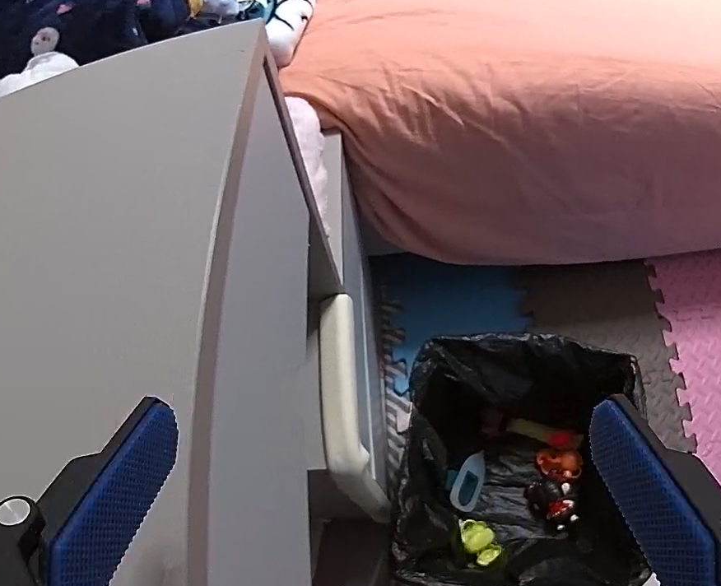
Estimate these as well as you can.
### From the camera, how far is the spot at pixel <681, 502>? Use cm.
6.9cm

### Can you tell how far the grey cabinet at <39, 324> is from the camera? Use cm.
18.1cm

### Can the camera see the black bag right now?
yes

### Give an estimate of the distance between the yellow-green toy at <476, 540> and the spot at pixel <654, 146>. Use cm.
68.4cm

